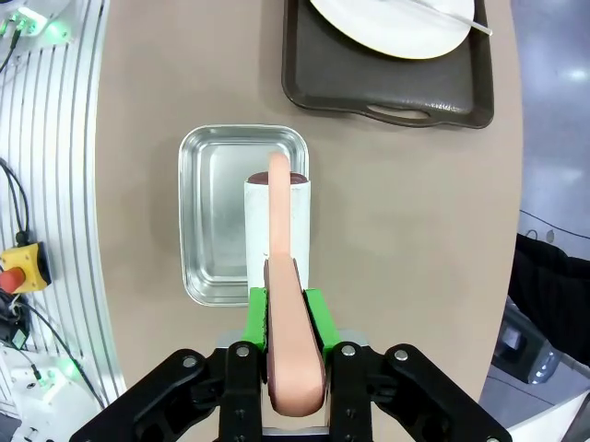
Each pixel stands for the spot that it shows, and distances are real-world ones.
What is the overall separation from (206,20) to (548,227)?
1779 mm

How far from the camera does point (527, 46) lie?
1210 millimetres

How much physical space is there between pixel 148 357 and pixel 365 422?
401 mm

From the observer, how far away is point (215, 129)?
1.020ft

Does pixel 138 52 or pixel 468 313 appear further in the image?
pixel 468 313

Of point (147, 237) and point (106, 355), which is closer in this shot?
point (147, 237)

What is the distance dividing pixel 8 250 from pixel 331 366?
0.601 metres

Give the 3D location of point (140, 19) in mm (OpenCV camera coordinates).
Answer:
(-189, -252, 321)

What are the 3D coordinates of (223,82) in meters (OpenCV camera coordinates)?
(-0.083, -0.165, 0.353)

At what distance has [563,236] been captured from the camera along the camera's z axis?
4.596 feet

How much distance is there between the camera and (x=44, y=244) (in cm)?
47.9

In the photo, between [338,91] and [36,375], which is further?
[36,375]

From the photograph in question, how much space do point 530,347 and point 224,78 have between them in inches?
60.63

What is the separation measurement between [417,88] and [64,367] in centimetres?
77.4

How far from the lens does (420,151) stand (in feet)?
1.317

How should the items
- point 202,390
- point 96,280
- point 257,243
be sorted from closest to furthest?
point 202,390 < point 257,243 < point 96,280

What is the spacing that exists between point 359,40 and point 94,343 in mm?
654

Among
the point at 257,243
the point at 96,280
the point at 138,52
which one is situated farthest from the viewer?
the point at 96,280

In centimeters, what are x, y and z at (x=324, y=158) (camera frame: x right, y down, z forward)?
(3.3, -7.9, 38.5)

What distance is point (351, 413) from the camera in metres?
0.079

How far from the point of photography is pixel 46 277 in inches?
18.64

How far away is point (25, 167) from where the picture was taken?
450 millimetres

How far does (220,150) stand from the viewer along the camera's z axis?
0.363 meters
